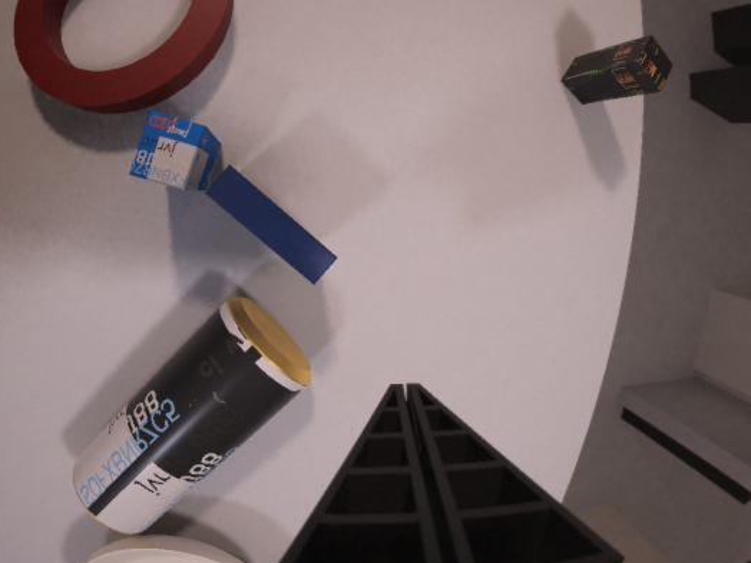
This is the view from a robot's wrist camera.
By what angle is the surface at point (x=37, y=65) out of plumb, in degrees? 90°.
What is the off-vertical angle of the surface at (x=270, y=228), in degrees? 90°.
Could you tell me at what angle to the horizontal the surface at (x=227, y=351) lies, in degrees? 34°.
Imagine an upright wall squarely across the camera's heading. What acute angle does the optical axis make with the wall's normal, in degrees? 71°.
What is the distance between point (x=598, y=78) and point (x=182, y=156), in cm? 21 cm.
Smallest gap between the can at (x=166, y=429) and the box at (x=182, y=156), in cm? 5 cm.
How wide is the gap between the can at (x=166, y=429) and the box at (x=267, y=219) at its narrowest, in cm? 3 cm.
